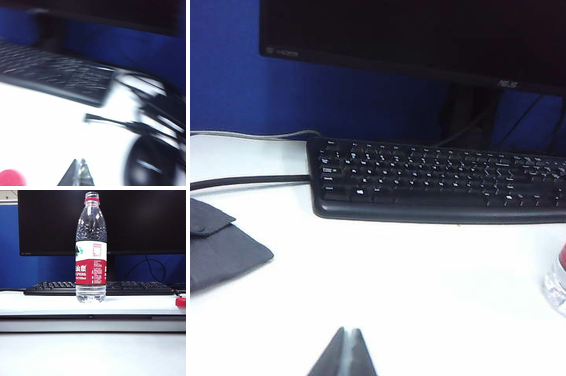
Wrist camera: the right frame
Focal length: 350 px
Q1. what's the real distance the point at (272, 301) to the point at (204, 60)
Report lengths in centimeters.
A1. My estimate is 35.8 cm.

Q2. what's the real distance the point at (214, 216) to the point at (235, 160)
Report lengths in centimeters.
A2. My estimate is 15.3 cm.

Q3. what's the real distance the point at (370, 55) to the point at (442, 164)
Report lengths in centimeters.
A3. My estimate is 15.7 cm.

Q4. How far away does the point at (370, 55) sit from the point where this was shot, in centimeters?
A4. 39.9 cm, roughly.

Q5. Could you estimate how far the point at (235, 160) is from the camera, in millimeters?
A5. Maybe 445 mm.

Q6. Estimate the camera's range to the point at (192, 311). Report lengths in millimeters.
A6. About 233 mm from the camera.

